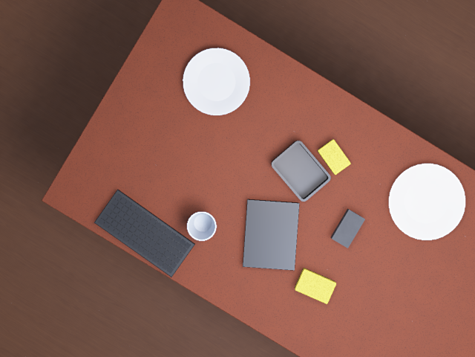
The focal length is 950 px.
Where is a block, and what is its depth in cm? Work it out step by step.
Position in the image: (347, 228)
Edges: (338, 243), (356, 214)
Span in the image = sqrt((356 - 338)**2 + (243 - 214)**2) = 34 px
Actual span ~ 10.5 cm
Depth = focal length * actual span / span in the image = 950 * 10.5 / 34 = 293.4 cm
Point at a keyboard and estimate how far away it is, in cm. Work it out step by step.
Position in the image: (144, 233)
Edges: (106, 206), (182, 260)
Span in the image = sqrt((182 - 106)**2 + (260 - 206)**2) = 93 px
Actual span ~ 29.6 cm
Depth = focal length * actual span / span in the image = 950 * 29.6 / 93 = 302.4 cm
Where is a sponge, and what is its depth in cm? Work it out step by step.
Position in the image: (334, 157)
Edges: (325, 144), (342, 169)
Span in the image = sqrt((342 - 325)**2 + (169 - 144)**2) = 30 px
Actual span ~ 9.6 cm
Depth = focal length * actual span / span in the image = 950 * 9.6 / 30 = 304.0 cm
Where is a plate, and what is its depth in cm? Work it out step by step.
Position in the image: (427, 201)
Edges: (427, 163), (427, 239)
Span in the image = 239 - 163 = 76 px
Actual span ~ 24.0 cm
Depth = focal length * actual span / span in the image = 950 * 24.0 / 76 = 300.0 cm
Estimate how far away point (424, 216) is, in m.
3.02
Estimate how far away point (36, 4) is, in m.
3.63
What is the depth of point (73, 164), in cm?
301.1
